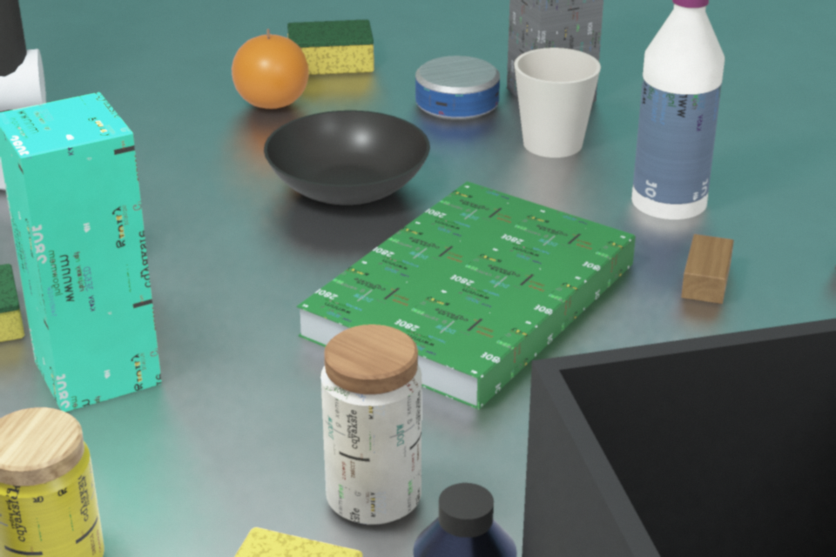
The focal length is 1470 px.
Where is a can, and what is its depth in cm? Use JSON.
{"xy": [457, 87], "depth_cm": 143.9}
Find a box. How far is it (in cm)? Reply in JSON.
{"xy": [81, 248], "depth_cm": 99.7}
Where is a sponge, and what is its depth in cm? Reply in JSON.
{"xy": [334, 45], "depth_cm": 153.1}
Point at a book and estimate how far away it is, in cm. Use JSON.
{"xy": [475, 287], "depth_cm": 114.5}
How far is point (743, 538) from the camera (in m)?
0.822
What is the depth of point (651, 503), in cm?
79.0
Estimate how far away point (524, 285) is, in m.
1.147
